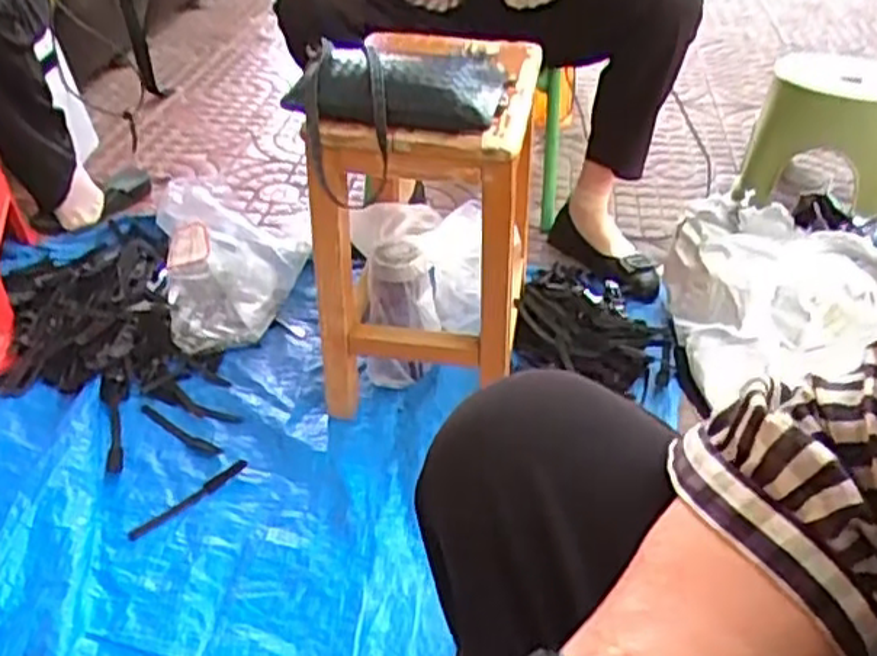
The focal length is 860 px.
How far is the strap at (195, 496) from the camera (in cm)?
96.6
